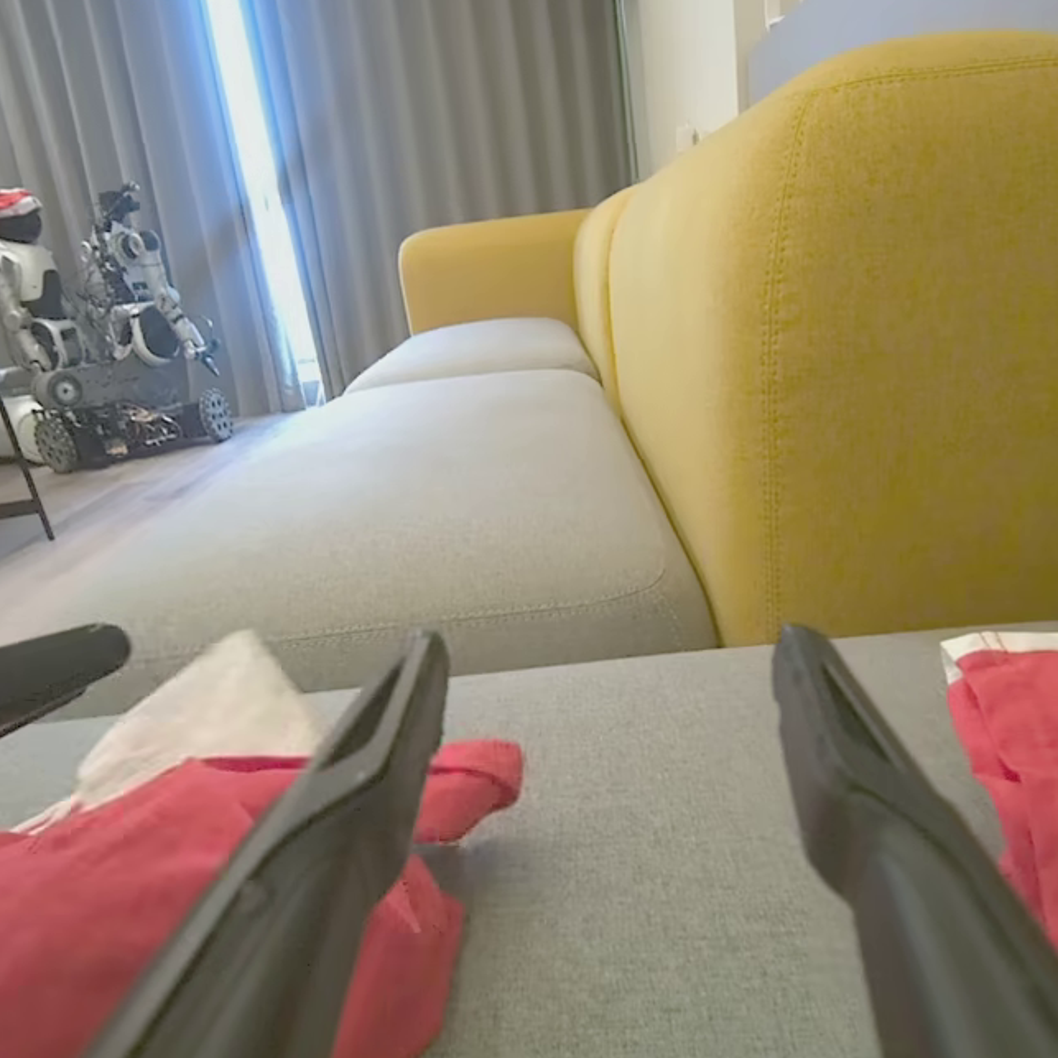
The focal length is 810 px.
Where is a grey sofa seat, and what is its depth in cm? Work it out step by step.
Position in the image: (440, 505)
Edges: (122, 561), (661, 504)
Apparent size = sqrt((661 - 122)^2 + (561 - 504)^2) = 542 px
Real size ≈ 49.3 cm
Distance = focal length * real size / apparent size = 810 * 49.3 / 542 = 73.7 cm
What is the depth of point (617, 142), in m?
3.375
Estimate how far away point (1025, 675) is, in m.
0.254
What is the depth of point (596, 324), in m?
1.755
